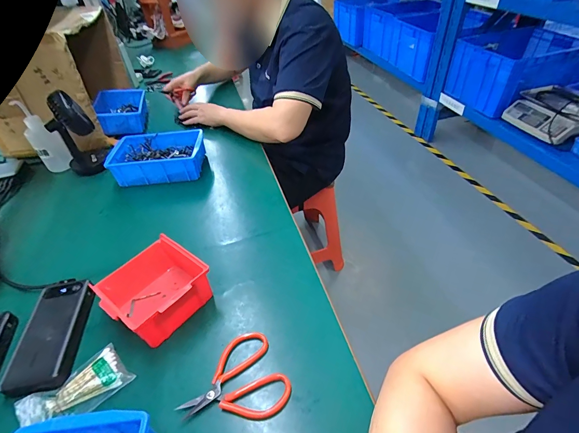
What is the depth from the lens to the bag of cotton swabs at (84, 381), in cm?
37.7
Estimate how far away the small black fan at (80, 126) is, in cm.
74.8
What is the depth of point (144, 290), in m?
0.429
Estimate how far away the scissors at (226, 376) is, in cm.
37.9
